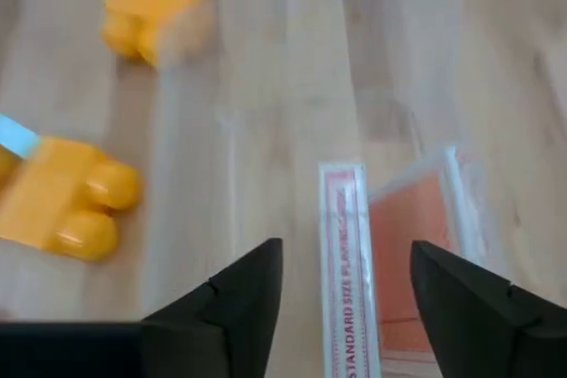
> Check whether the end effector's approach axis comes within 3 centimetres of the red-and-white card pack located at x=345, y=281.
Yes
